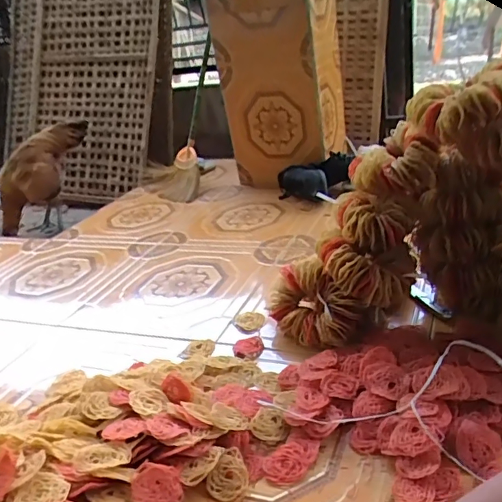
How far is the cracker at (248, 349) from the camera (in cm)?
90.9
